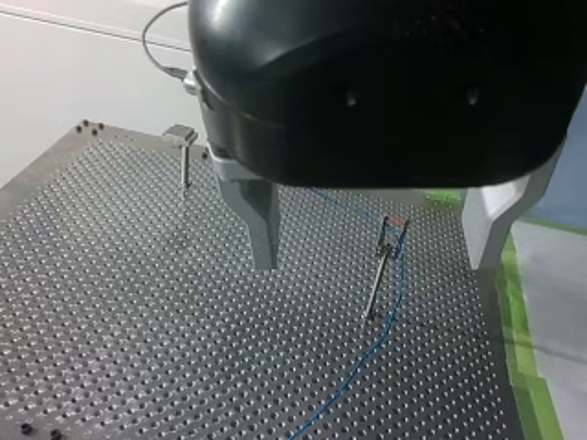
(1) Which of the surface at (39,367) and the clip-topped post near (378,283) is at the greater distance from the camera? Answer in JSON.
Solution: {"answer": "clip-topped post near (378,283)"}
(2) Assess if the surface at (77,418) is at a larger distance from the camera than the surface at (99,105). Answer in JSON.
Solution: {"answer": false}
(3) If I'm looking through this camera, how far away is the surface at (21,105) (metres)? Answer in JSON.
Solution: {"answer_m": 1.64}
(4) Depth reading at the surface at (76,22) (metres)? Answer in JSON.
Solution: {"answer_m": 1.50}
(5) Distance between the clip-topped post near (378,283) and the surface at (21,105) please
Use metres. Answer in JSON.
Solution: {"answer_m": 1.32}
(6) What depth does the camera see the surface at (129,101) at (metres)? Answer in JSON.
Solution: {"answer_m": 1.59}
